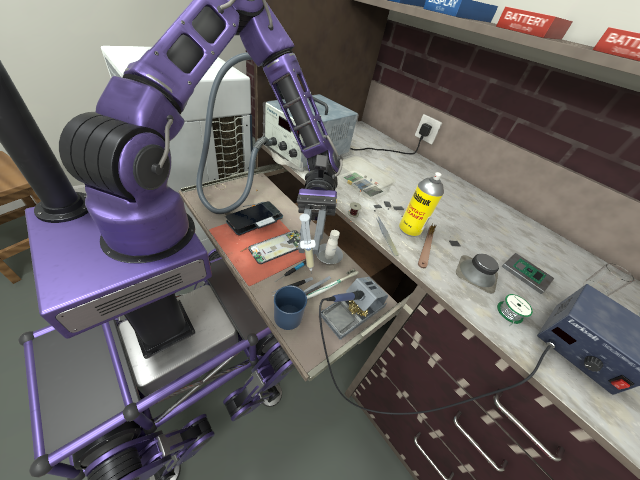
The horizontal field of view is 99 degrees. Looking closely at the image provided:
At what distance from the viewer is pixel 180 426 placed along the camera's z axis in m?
1.022

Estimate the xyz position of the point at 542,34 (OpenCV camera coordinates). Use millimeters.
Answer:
(471, -435, 574)

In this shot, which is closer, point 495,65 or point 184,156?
point 495,65

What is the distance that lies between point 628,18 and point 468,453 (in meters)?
1.103

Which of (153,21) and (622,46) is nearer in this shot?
(622,46)

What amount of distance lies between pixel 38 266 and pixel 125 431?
1.374 ft

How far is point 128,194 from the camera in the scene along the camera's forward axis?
15.49 inches

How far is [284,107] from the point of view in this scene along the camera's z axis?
0.589 meters

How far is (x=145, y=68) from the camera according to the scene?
39.0 centimetres

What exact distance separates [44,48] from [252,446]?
201.6 centimetres

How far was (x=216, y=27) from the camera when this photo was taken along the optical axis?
458 millimetres

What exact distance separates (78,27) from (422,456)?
234.6 cm

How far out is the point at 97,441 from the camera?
0.568 m

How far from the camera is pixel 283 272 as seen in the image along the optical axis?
0.730 metres

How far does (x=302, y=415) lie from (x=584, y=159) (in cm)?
128.4

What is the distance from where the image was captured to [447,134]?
0.987 metres

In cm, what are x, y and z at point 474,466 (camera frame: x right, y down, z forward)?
(40.1, 58.8, 70.4)

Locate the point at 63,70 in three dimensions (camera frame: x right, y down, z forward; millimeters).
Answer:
(-1306, -863, 1381)

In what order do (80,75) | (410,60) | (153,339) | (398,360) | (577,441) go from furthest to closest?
(80,75) → (410,60) → (398,360) → (153,339) → (577,441)

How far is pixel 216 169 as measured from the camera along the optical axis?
1.197 metres

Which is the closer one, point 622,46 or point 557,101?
point 622,46

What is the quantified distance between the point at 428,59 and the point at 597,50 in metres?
0.547

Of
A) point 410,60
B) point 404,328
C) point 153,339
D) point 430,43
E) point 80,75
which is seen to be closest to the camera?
point 153,339
